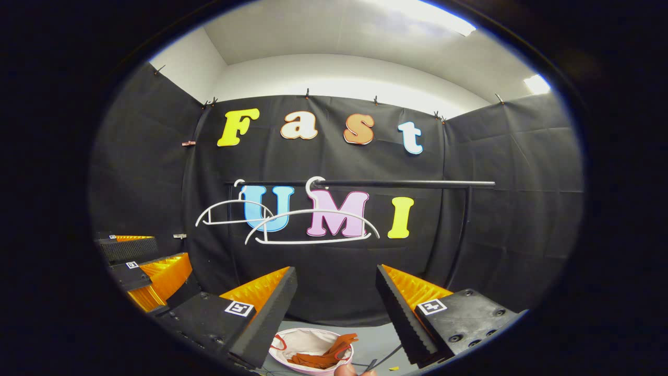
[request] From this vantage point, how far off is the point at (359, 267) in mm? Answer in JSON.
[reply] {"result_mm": 874}
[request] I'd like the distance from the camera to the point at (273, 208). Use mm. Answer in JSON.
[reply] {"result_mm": 857}
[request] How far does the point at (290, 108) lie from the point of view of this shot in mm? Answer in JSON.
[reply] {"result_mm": 928}
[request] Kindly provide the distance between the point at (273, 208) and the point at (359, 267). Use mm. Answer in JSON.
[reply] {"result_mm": 614}
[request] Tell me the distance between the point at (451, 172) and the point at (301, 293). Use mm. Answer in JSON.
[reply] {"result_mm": 1366}
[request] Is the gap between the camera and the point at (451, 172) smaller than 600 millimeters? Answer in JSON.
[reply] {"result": false}
